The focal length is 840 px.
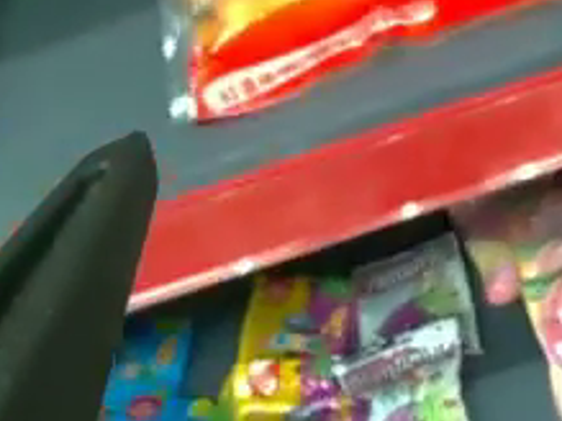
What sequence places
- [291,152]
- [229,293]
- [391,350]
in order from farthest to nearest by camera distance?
[229,293], [391,350], [291,152]

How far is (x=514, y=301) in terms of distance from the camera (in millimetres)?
713

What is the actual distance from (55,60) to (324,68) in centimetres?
15.9

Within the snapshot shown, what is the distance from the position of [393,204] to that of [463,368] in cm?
39.5

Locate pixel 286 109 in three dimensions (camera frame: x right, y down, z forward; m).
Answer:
(0.003, -0.042, 0.359)

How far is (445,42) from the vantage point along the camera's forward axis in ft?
1.138

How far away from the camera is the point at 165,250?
36.0cm

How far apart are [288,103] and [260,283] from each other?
1.515ft

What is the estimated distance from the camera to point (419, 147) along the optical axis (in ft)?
1.094

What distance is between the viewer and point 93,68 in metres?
0.432

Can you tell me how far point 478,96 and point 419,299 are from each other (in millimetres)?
437

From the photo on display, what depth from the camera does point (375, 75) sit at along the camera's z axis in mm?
350

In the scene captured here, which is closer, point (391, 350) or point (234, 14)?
point (234, 14)

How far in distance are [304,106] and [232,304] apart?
1.571 ft

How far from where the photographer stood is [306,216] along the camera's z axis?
0.349 m

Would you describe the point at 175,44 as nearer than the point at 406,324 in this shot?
Yes

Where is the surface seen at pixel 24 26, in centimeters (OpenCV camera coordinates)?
(-13.4, -9.8, 48.2)

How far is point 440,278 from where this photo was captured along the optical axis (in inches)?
29.48

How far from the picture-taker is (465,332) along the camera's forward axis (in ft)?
2.307

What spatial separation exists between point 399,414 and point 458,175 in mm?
379

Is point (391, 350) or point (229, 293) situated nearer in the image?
point (391, 350)

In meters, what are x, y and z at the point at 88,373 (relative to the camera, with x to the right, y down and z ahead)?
(-0.022, 0.019, 0.105)

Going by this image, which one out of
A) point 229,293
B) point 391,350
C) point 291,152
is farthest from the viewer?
point 229,293
